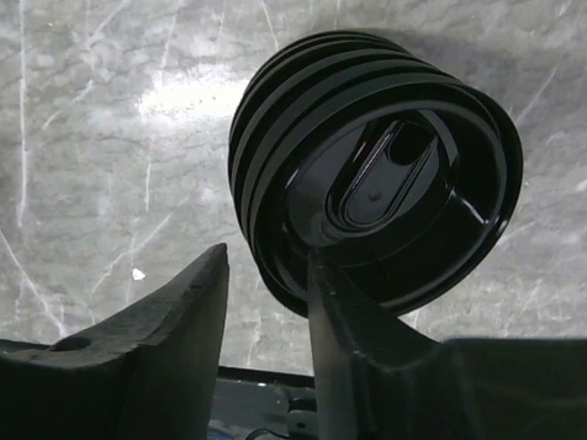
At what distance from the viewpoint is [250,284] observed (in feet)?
0.939

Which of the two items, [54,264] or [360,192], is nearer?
[360,192]

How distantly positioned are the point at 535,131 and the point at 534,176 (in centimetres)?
2.2

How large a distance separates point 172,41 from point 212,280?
146mm

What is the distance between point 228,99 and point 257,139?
8.5 centimetres

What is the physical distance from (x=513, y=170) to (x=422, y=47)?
0.074m

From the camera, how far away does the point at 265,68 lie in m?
0.186

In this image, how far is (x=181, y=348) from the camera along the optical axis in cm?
8.4

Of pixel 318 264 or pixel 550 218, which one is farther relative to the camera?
pixel 550 218

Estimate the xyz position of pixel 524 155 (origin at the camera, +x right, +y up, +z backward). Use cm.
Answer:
(10.3, 2.9, -21.6)

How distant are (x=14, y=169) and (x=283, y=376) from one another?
21.0 cm

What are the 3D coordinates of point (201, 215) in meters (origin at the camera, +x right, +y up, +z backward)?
(-0.051, 0.003, -0.267)

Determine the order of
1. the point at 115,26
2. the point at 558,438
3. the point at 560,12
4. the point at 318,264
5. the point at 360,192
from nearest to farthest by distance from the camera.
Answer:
1. the point at 558,438
2. the point at 318,264
3. the point at 360,192
4. the point at 560,12
5. the point at 115,26

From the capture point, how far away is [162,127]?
24.4 cm

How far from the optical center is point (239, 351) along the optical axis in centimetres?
31.8

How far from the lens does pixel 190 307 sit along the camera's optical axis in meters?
0.095

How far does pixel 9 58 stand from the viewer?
0.240m

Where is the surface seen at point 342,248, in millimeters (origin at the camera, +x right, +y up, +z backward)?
(17, -10, -174)

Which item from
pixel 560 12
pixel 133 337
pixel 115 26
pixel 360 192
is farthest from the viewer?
pixel 115 26

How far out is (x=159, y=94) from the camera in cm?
23.4

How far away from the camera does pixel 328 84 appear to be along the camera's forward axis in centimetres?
14.3

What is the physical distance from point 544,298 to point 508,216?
11.6cm
